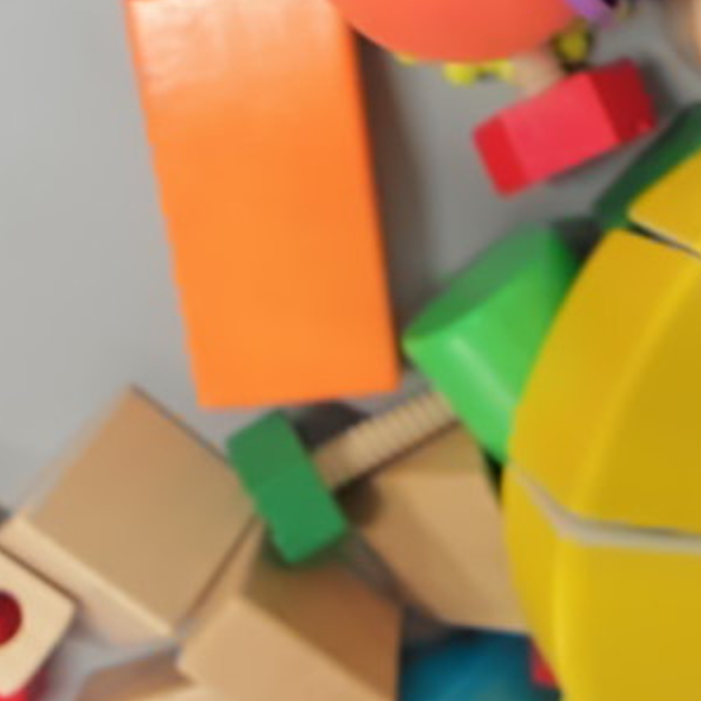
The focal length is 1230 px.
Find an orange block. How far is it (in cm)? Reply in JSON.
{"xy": [263, 185], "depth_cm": 25.4}
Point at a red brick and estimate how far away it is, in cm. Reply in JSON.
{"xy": [567, 130], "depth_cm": 23.6}
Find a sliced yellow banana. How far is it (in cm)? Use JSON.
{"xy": [688, 390], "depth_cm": 21.2}
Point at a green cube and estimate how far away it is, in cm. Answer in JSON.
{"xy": [487, 329], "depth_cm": 24.2}
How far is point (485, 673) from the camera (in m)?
0.29
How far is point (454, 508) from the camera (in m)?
0.27
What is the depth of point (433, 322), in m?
0.26
